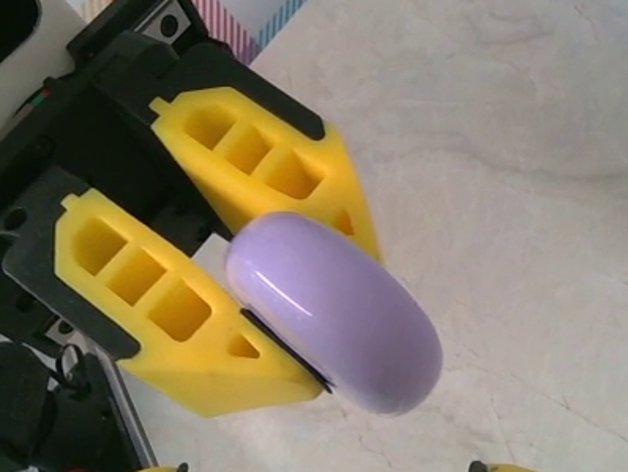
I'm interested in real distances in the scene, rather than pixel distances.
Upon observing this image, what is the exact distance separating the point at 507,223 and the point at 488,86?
13.3 centimetres

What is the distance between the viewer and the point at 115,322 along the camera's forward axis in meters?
0.125

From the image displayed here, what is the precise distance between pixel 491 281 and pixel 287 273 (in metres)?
0.321

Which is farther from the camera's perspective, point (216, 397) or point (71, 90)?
point (71, 90)

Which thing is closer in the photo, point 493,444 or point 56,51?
point 56,51

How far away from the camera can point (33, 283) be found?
128 millimetres

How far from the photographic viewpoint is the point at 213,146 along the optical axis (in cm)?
14.6

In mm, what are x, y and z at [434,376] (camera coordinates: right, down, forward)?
(22, 26, 114)

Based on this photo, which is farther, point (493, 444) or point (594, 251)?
point (594, 251)

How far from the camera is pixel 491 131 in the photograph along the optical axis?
0.472m

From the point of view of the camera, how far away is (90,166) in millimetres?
158

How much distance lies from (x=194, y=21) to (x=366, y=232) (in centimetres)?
8.4

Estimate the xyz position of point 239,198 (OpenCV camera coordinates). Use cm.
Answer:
(-1.6, -0.8, 13.7)

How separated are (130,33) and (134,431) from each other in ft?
1.475

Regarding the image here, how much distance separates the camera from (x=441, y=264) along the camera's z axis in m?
0.438

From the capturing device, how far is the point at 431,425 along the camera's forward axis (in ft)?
1.253

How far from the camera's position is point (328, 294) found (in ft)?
0.358

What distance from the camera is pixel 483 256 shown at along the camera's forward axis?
422 mm

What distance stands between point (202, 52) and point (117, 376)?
1.561 feet

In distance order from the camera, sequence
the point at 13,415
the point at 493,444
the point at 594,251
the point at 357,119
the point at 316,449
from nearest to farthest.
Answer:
1. the point at 493,444
2. the point at 594,251
3. the point at 316,449
4. the point at 13,415
5. the point at 357,119

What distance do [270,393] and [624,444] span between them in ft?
0.871

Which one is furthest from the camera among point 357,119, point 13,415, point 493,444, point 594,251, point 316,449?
point 357,119

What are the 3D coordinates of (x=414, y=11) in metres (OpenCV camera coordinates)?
(0.096, -0.214, 0.601)
